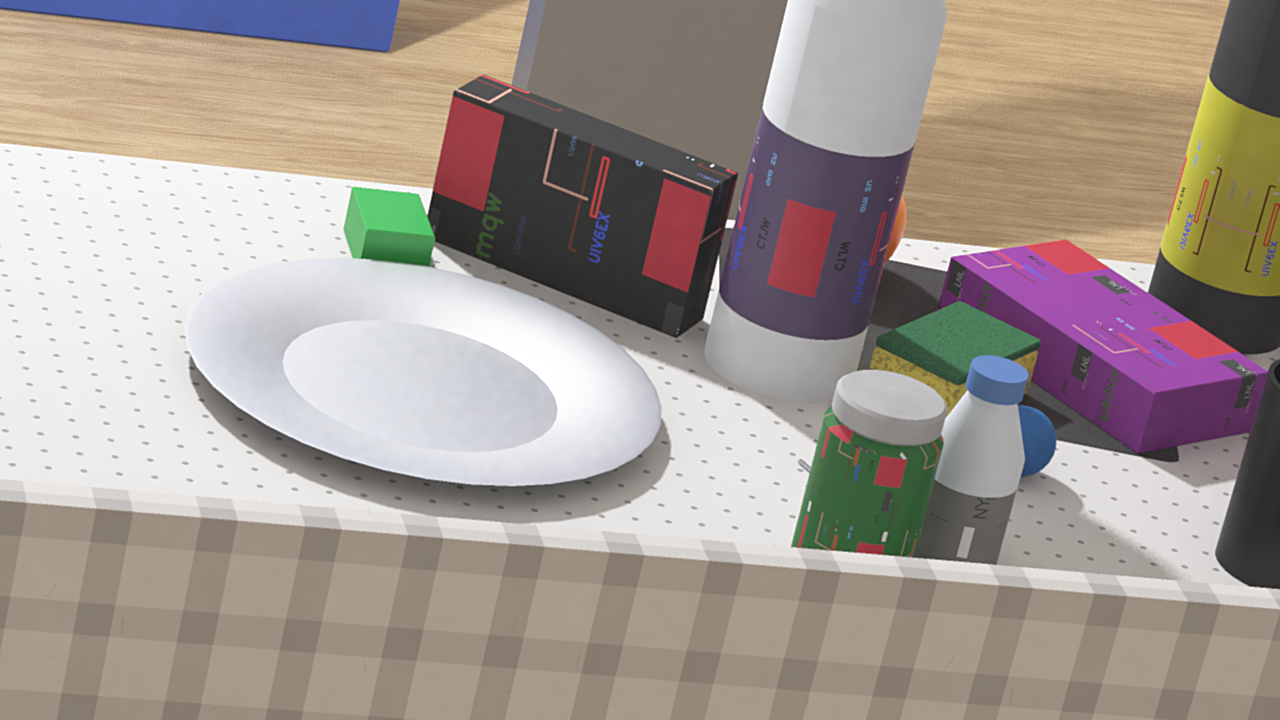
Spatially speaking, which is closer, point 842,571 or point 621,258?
point 842,571

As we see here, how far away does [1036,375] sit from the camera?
2949 mm

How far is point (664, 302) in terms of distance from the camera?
2899mm

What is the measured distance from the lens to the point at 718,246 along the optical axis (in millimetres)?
2910

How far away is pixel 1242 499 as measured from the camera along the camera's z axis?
9.076 feet

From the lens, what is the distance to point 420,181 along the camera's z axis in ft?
15.772

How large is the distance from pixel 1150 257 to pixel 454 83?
716 mm

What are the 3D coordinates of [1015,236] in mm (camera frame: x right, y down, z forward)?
(372, -122, 4995)

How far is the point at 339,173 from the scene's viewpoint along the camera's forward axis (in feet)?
15.695

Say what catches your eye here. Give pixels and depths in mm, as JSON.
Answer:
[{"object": "block", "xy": [388, 226], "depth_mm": 2887}, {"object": "plate", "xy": [423, 371], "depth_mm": 2785}]

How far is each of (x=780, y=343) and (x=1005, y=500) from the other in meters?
0.282

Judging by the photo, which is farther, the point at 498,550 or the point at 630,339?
the point at 630,339

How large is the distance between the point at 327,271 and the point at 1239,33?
0.567 meters

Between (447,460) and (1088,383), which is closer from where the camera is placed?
(447,460)

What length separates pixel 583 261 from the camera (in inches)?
114.70

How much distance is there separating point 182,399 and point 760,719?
46.1 centimetres

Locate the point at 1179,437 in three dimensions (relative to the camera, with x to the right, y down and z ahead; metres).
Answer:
(0.312, 0.045, 2.911)

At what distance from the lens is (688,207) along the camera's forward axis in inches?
113.10
